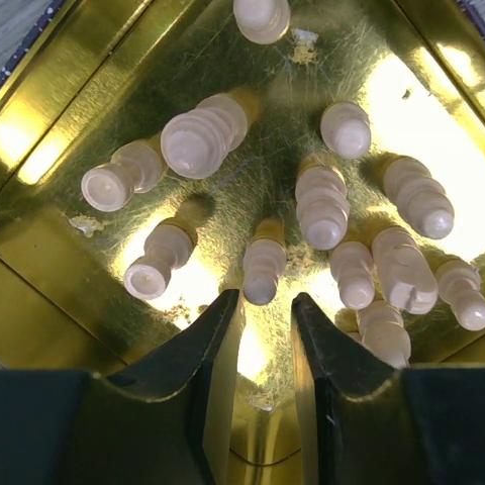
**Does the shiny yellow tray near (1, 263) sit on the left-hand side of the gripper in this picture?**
yes

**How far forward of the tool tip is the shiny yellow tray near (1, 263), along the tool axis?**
approximately 1.0 inches

